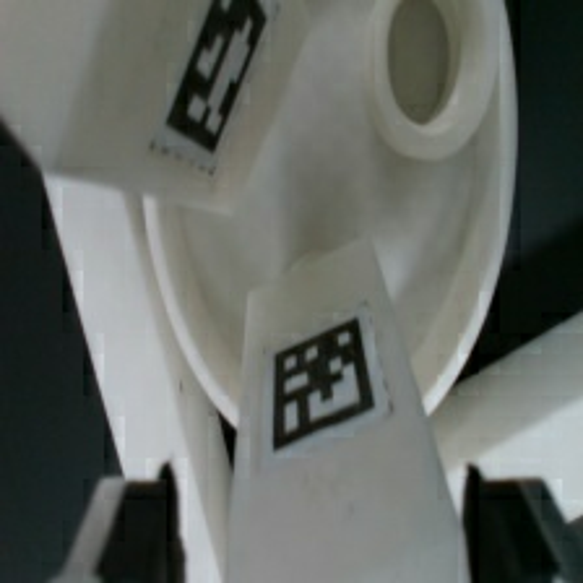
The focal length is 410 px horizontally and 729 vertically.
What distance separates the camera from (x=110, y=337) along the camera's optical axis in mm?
118

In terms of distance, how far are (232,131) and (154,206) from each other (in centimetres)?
3.2

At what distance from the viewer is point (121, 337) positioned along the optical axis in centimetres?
11.8

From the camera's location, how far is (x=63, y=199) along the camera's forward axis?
0.113 meters

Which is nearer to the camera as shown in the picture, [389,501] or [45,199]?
[389,501]

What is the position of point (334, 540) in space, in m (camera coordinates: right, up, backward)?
(0.006, -0.022, -0.063)

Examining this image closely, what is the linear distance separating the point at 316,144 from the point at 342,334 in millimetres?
53

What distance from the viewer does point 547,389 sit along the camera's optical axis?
0.122 meters

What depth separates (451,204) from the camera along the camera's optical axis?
0.133 meters

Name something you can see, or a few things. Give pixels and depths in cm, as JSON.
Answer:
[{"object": "seat", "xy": [391, 196], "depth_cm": 13.6}, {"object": "empty socket", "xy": [433, 63], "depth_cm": 12.9}]

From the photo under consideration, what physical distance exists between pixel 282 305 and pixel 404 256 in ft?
0.164

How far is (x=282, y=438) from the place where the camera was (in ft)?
0.261

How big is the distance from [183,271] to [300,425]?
0.059m

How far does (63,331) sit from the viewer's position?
15.1cm

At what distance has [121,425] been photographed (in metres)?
0.121

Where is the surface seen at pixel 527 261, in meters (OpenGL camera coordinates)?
(0.079, 0.005, -0.141)

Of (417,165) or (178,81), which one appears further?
(417,165)

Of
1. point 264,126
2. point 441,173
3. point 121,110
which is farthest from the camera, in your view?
point 441,173
